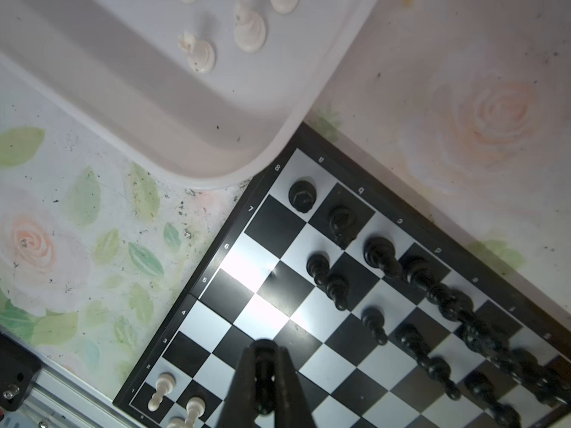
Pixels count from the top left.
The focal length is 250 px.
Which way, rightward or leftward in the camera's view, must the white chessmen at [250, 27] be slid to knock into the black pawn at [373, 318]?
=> Rightward.
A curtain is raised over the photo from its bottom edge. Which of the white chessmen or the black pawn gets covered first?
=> The black pawn.
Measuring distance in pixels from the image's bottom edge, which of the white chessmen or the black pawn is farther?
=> The white chessmen.
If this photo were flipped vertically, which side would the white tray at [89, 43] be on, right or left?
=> Left.
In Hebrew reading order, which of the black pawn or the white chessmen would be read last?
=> The white chessmen.
